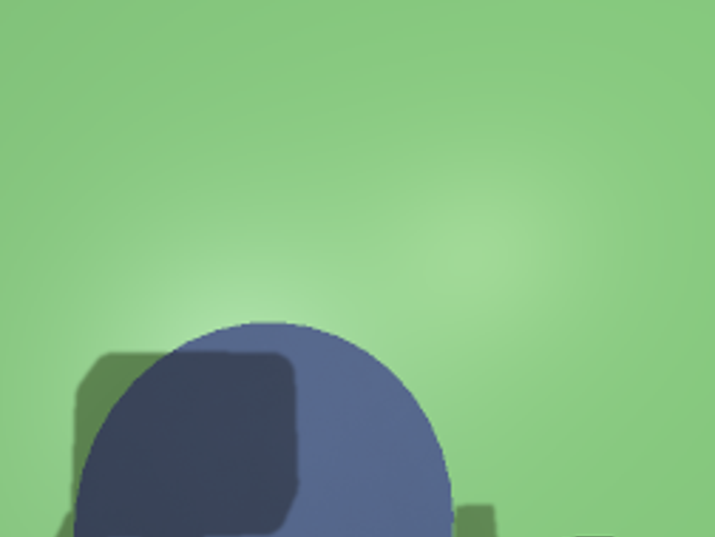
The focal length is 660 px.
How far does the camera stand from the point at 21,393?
170mm

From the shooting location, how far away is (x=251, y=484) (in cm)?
17.3

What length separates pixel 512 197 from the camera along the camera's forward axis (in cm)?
21.0

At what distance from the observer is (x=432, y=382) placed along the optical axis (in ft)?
0.633

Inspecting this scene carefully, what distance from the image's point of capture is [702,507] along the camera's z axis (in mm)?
202

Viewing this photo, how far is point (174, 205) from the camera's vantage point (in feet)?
0.616

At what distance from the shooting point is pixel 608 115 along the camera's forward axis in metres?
0.223

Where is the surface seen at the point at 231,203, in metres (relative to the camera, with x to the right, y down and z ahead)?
(-0.038, -0.019, 0.191)

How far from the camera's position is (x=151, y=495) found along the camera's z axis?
16.8cm

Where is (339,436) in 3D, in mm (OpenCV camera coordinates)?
(-6, 45, 181)
